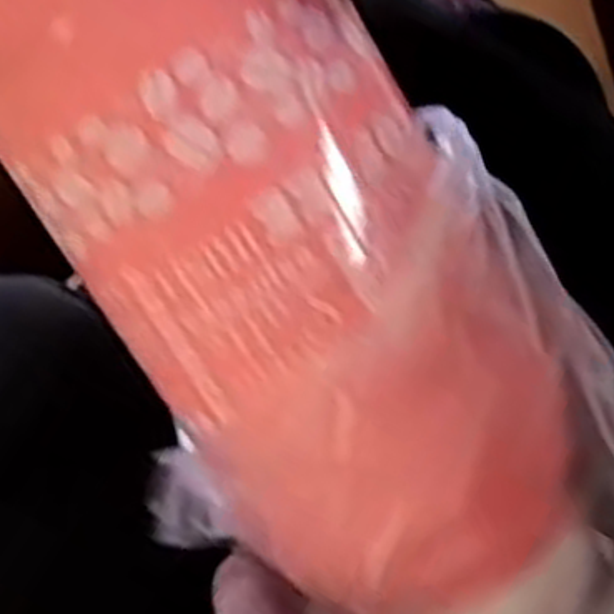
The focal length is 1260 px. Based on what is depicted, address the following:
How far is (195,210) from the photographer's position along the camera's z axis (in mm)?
305

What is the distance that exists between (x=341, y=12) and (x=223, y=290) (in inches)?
3.13

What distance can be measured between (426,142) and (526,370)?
0.219 ft

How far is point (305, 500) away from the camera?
308mm

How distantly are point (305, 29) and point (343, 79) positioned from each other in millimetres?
16

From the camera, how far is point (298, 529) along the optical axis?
0.315 m

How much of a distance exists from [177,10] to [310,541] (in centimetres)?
13.3

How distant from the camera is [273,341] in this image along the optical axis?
315 mm

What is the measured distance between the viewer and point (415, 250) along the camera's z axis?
32.0 centimetres

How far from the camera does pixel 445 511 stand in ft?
1.058

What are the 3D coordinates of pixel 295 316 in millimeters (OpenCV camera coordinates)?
(-3, 2, 313)

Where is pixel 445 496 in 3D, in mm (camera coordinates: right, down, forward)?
(35, 48, 320)

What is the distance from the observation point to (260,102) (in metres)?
0.303

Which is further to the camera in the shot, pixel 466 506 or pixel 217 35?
pixel 466 506

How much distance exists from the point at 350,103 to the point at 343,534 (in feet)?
0.352

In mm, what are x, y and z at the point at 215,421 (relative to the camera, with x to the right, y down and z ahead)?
(-24, 30, 332)

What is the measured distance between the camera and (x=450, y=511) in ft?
1.062

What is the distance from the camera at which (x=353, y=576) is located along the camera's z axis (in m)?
0.314

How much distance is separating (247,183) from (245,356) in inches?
1.76
